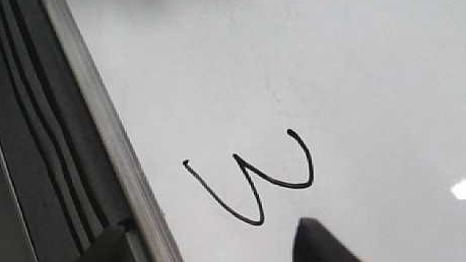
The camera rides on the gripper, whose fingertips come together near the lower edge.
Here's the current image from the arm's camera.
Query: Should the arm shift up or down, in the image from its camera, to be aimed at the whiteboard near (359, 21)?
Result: up
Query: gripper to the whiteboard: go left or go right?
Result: right
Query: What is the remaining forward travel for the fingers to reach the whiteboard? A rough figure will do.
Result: 21 cm
